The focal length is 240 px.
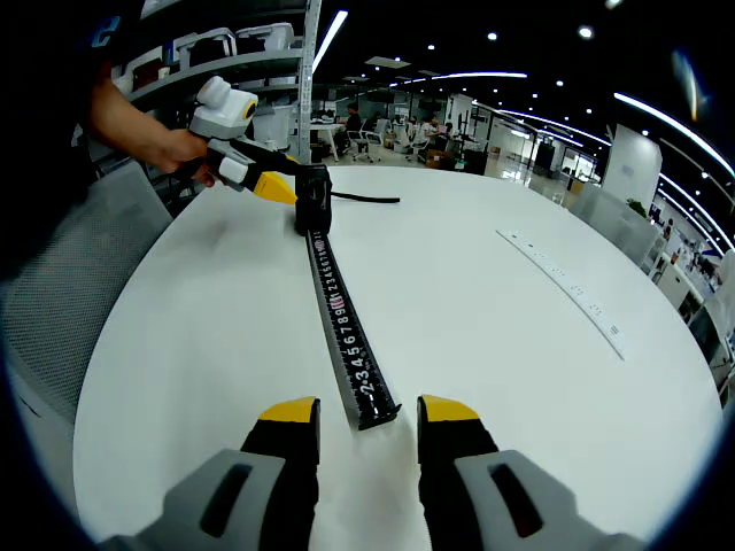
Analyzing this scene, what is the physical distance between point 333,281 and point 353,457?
14.5 centimetres

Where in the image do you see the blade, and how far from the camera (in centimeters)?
(346,327), 17.4 centimeters

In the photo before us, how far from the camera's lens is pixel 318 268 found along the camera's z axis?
0.23 m

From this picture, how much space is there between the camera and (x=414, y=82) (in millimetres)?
4513

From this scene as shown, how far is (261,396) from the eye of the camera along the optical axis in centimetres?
13.9

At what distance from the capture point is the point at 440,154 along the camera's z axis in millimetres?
4039

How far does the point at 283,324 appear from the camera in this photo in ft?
0.63

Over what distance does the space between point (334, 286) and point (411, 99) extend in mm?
6596

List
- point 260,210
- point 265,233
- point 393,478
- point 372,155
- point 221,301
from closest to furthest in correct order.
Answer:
point 393,478, point 221,301, point 265,233, point 260,210, point 372,155

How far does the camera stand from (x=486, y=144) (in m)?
4.24

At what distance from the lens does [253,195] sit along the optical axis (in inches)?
16.76

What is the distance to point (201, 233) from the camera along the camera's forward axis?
30.0cm

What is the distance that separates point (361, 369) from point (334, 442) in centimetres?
5.0

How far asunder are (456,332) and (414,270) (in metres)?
0.09

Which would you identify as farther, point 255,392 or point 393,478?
point 255,392

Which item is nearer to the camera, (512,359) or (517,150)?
(512,359)

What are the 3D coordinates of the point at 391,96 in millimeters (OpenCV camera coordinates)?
(485, -4717, 4780)

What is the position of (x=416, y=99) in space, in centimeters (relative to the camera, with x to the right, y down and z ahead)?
(112.5, -467.8, 476.8)
